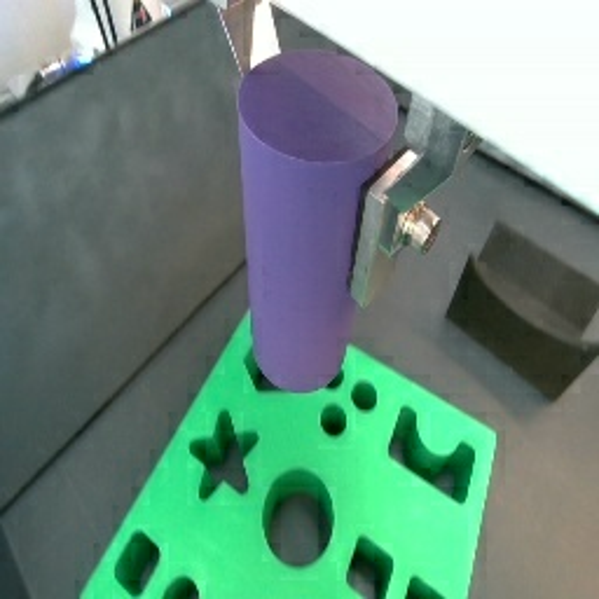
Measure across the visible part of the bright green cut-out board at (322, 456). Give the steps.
Physical size ≈ 26.1 cm
Edges: (162, 456), (492, 456)
Size in pixels = 492 − 162 = 330 px
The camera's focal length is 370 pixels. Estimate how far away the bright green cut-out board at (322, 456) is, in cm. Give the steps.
Distance from the camera = focal length × physical size / size in pixels = 370 × 26.1 / 330 = 29.3 cm
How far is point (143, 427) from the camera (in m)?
0.358
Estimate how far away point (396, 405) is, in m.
0.307
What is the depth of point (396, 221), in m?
0.119
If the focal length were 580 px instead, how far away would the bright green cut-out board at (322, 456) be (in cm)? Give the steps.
Distance from the camera = focal length × physical size / size in pixels = 580 × 26.1 / 330 = 45.9 cm
